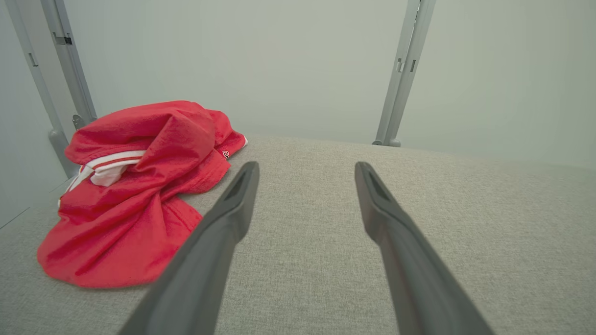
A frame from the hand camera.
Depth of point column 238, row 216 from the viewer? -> 8.1 centimeters
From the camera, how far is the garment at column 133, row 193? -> 25.5 centimeters
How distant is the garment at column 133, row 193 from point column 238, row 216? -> 23.4 centimeters
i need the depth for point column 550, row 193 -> 36.2 centimeters
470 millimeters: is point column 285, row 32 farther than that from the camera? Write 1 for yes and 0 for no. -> 1
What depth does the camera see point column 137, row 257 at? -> 21.2 centimeters
